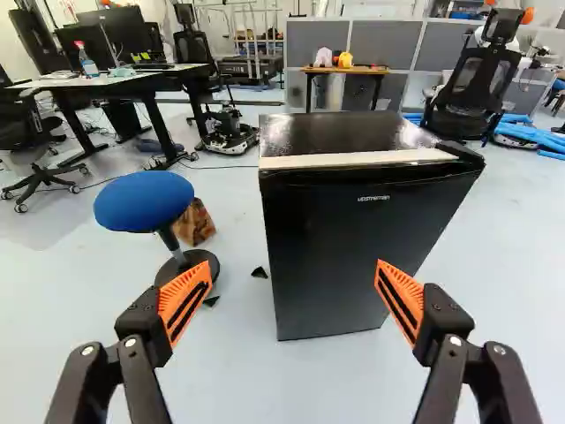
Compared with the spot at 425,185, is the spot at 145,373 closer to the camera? Yes.
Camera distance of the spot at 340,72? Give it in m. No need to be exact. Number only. 2.4
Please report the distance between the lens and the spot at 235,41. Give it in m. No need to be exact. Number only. 5.3
